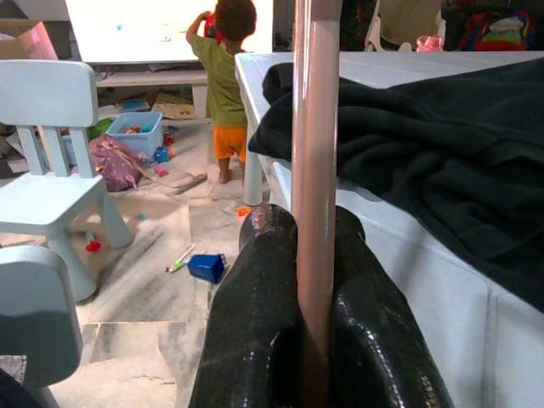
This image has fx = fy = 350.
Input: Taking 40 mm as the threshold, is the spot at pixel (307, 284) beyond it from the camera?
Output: Yes
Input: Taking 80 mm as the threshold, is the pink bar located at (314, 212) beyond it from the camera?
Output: No
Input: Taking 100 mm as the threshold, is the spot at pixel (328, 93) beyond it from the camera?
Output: No
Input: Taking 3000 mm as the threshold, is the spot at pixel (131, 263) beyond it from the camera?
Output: No
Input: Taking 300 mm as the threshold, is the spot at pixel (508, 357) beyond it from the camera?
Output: No
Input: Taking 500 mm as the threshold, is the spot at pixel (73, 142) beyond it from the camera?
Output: Yes
